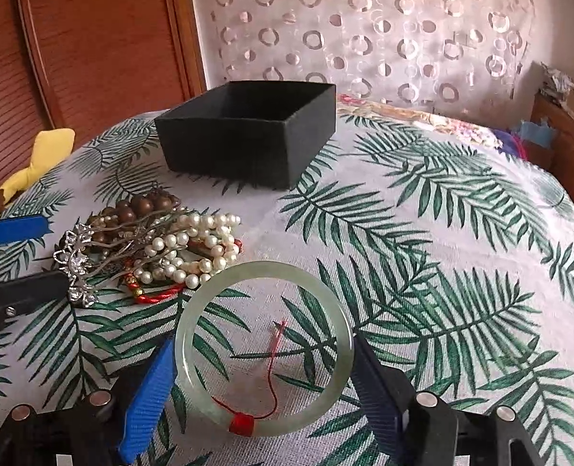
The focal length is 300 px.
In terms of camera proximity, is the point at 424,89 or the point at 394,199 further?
the point at 424,89

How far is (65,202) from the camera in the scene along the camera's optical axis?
25.5cm

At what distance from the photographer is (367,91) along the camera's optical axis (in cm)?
186.8

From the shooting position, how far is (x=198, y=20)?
5.932 ft

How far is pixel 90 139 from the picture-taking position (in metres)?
0.835

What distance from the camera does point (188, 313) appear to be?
109 millimetres

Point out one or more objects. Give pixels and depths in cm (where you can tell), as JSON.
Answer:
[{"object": "pale green jade bangle", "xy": [265, 268]}, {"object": "green leaf-print cover", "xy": [456, 277], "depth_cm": 15.6}, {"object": "open black box", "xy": [250, 143], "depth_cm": 20.9}]

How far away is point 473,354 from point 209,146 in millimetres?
230

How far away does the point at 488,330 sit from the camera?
127 millimetres

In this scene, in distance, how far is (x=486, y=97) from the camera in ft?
5.003

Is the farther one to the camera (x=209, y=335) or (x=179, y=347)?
(x=209, y=335)

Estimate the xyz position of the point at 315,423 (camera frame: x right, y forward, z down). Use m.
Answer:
(0.013, 0.103, 0.078)

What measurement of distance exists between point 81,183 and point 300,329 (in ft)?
0.997

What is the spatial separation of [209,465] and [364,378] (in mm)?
73

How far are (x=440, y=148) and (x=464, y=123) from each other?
3.899 ft

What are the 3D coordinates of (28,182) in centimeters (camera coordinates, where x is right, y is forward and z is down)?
(-57.2, 46.4, -13.6)

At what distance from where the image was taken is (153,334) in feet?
0.449

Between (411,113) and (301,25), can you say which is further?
(301,25)
